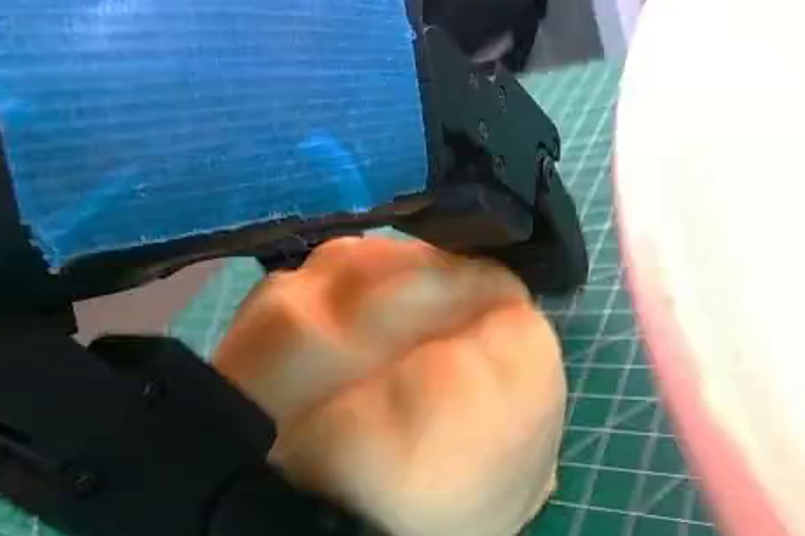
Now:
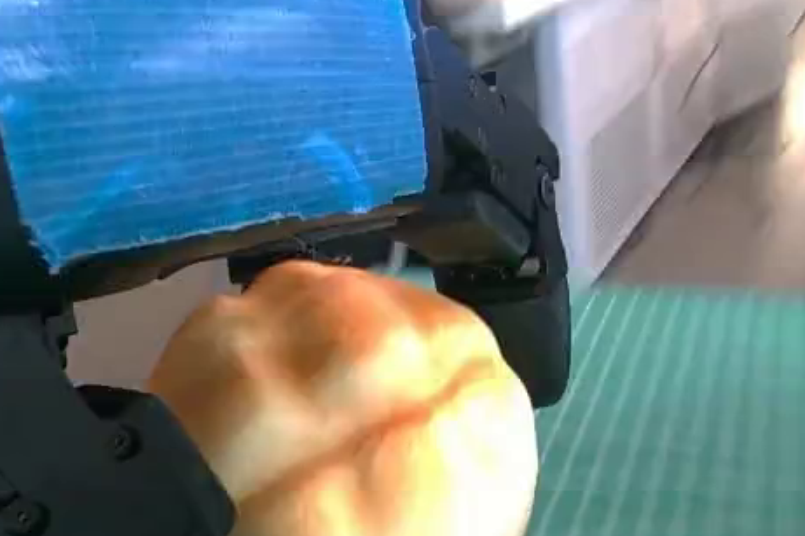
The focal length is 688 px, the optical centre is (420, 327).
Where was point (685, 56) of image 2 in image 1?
out of view
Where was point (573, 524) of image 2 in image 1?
[590, 268]
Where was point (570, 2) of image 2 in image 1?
out of view
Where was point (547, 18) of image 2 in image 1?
out of view
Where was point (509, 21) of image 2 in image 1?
out of view
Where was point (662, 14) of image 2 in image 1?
out of view
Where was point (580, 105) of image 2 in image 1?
out of view
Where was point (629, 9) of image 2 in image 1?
out of view
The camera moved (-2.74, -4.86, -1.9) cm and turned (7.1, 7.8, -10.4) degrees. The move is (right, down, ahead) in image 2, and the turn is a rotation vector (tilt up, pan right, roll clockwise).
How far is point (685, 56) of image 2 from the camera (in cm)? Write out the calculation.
Match in image 1: out of view, so can't triangulate
Estimated depth ≈ 200.2 cm
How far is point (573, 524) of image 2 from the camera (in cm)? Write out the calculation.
Match in image 1: (590, 268)
Lens distortion: small
Without the rotation = (590, 268) rotated by (-7.1, -7.8, 10.4) degrees = (494, 376)
Shift in y = 376 - 524 = -148 px
Pixels from centre = 376 - 327 = 49 px
Depth = (focal length * move down - pixels from centre * move ahead) / shift = (688 * (-4.86) - 49 * (-1.9)) / (-148) = (-3343.68 - (-93.1)) / (-148) = -3250.58 / (-148) = 22.0 cm
